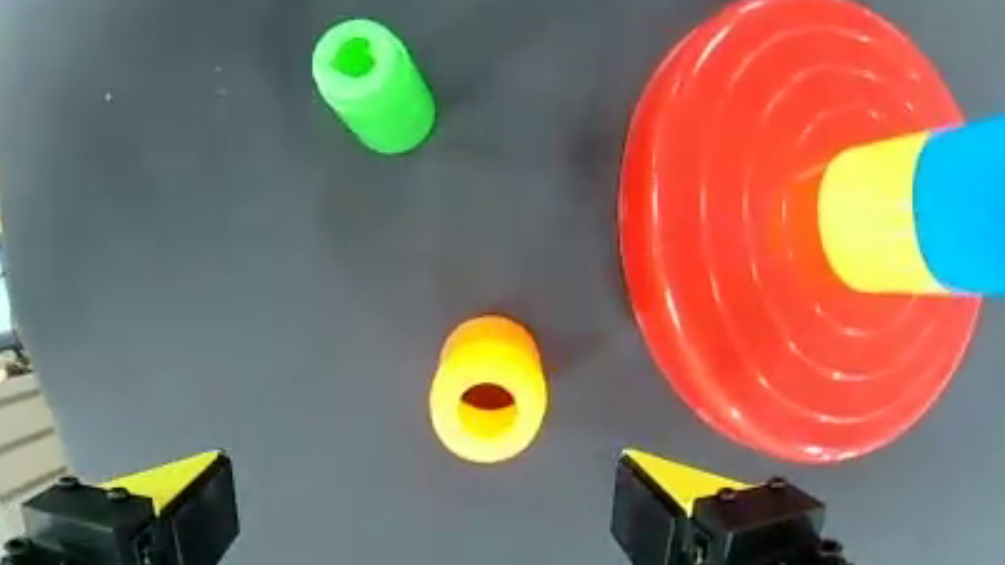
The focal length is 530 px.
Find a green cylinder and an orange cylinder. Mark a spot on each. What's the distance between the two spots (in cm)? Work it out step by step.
Green cylinder: at (368, 81), depth: about 12.0 cm
Orange cylinder: at (463, 403), depth: about 12.3 cm
Gap across the image: about 8.0 cm
Depth gap = 12.3 - 12.0 = 0.3 cm
Distance = sqrt(gap across the image^2 + depth gap^2) = sqrt(8.0^2 + 0.3^2) = 8.0 cm
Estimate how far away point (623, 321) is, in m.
0.164
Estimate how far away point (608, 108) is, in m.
0.162
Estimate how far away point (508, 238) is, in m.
0.168
